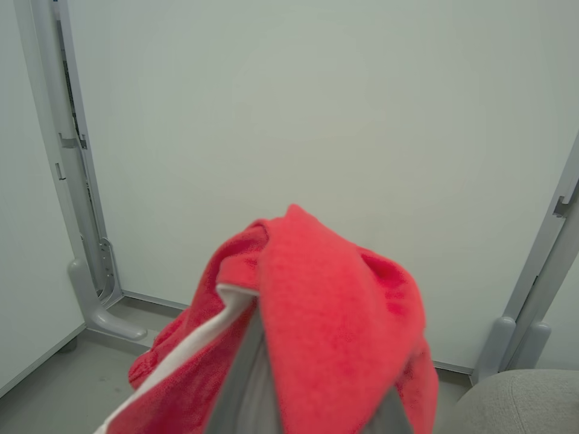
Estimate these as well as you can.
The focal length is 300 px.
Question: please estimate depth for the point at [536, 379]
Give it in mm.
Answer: Around 345 millimetres

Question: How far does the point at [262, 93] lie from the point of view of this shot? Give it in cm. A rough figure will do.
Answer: Around 55 centimetres

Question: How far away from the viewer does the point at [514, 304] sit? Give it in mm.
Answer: Around 578 millimetres

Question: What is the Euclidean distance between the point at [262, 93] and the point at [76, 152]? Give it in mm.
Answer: Around 467 millimetres

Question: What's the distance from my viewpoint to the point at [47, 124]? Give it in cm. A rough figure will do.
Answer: Around 56 centimetres

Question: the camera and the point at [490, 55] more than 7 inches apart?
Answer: Yes

